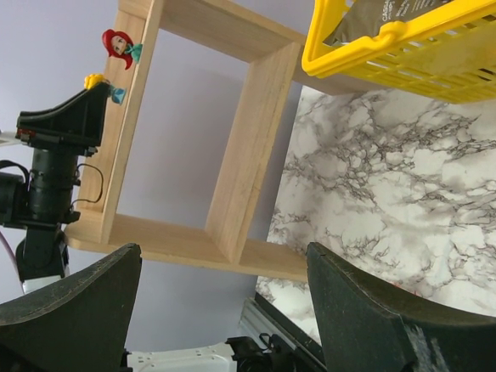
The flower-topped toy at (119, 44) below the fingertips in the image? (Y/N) N
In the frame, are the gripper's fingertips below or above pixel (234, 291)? above
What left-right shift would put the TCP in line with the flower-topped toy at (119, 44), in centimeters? left 15.2
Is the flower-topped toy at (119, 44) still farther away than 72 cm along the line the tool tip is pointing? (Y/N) N
